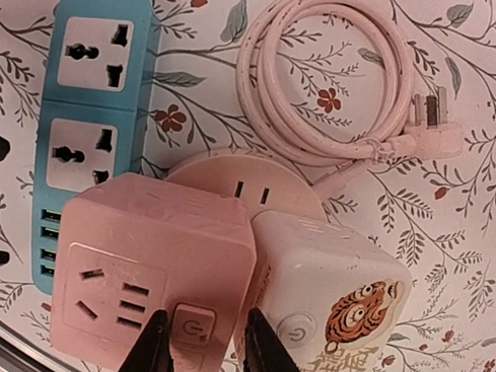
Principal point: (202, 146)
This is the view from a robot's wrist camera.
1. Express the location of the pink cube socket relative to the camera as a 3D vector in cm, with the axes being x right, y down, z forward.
(-1.5, 3.7, 9.5)
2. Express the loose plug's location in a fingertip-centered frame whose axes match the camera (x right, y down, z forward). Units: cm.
(11.8, -5.9, 6.2)
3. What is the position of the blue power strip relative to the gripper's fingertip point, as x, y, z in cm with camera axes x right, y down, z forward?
(-5.3, -7.0, 6.1)
